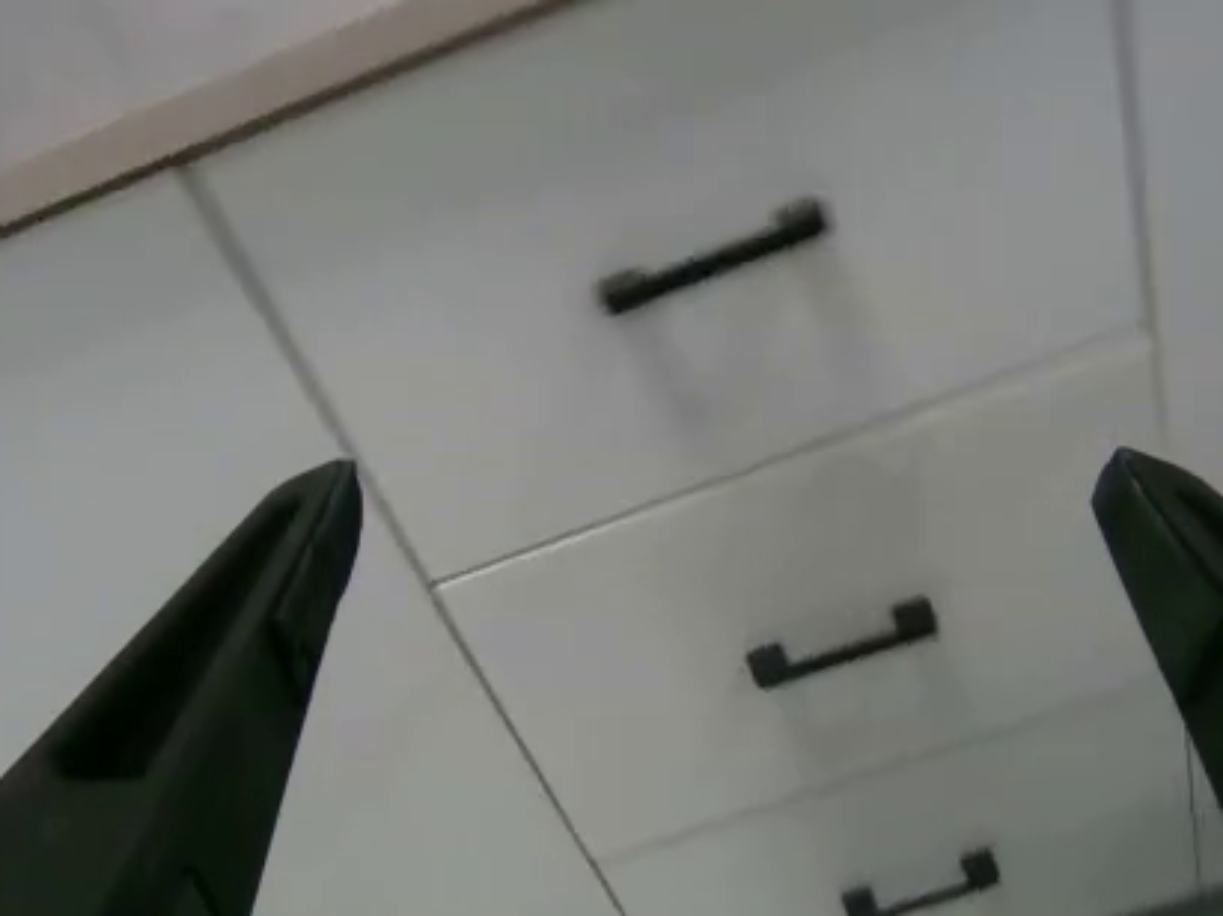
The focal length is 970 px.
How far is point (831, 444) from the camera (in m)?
0.47
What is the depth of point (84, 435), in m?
0.43
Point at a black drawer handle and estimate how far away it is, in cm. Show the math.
Location: (632, 286)
Endpoints: (602, 302), (825, 212)
Apparent size = √((825 - 602)² + (302 - 212)²) = 240 px
True size ≈ 10.1 cm
Distance from the camera = focal length × true size / apparent size = 970 × 10.1 / 240 = 40.8 cm
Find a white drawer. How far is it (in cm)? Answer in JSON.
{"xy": [1063, 792], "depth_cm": 59.5}
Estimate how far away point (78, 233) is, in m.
0.39
